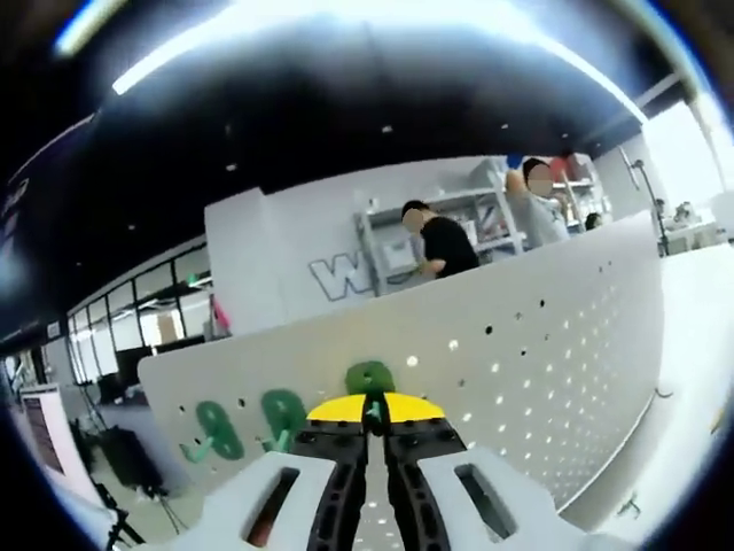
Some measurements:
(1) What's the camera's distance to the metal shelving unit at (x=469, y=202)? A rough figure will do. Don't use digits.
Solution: Two hundred sixty-three centimetres
